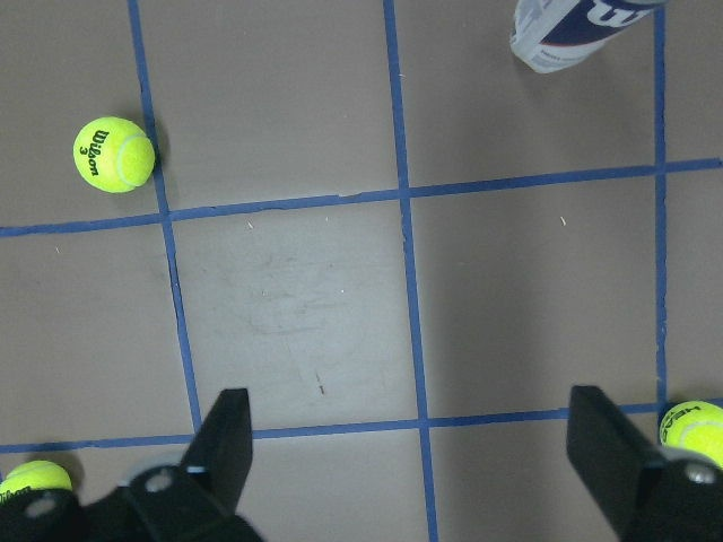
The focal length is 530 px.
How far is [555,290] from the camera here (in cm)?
51.5

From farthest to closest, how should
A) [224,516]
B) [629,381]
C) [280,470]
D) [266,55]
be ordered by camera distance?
[280,470] → [629,381] → [266,55] → [224,516]

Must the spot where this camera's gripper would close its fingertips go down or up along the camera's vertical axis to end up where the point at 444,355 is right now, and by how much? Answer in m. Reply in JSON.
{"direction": "down", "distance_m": 0.048}

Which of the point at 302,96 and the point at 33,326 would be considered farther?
the point at 33,326

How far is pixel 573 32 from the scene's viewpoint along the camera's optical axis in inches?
13.98

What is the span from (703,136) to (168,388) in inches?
22.77

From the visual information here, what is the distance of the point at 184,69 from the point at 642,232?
0.46 m

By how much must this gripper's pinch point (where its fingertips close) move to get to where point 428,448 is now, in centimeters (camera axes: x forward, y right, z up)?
(39.0, 4.9, -14.8)

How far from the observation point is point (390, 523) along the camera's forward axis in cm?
56.6

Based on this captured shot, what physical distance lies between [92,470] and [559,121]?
604mm

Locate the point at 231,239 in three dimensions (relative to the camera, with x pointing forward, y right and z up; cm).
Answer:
(52.4, -13.9, 2.9)

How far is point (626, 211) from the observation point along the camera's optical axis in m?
0.50

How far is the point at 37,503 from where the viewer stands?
0.09 meters

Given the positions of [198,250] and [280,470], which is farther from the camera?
[280,470]

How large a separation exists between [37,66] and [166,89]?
12.8cm

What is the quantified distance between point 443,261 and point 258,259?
18.3cm

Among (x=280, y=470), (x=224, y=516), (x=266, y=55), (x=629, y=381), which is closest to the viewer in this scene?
(x=224, y=516)

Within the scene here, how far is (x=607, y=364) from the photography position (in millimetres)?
524

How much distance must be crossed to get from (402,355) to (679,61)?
0.37 meters

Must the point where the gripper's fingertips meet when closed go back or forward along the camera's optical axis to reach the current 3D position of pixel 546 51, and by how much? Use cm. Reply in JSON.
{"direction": "forward", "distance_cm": 24.6}

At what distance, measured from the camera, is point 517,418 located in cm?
53.8

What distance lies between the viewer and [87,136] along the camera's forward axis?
0.45 meters

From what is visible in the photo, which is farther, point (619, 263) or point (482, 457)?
point (482, 457)

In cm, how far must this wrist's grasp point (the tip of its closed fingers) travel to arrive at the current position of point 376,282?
36.5

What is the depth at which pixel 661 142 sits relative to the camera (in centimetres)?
48.7

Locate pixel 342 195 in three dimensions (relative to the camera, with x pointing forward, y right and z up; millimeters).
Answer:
(511, -27, 71)

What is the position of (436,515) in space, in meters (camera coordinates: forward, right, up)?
(0.561, 0.070, -0.262)
